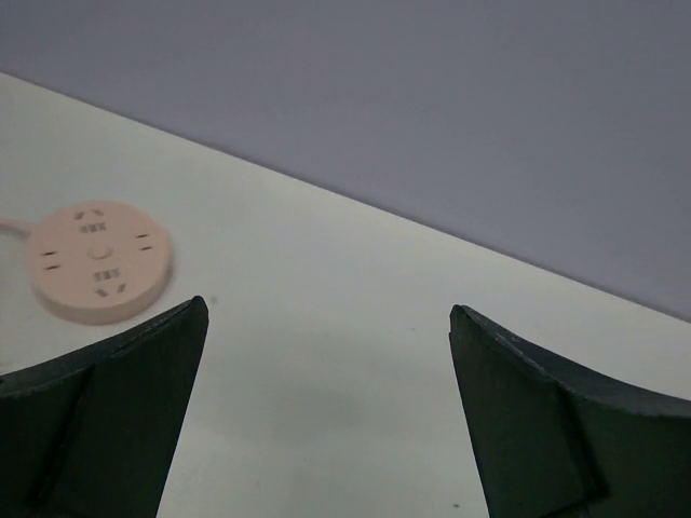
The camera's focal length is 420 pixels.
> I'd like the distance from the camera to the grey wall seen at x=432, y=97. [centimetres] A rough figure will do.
37
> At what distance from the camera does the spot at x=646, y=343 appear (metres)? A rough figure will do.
0.56
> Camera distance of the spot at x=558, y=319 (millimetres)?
523
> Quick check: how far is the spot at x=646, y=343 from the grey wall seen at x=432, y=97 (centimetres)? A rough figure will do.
46
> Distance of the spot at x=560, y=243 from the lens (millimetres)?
510
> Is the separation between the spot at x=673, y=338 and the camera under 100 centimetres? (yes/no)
yes
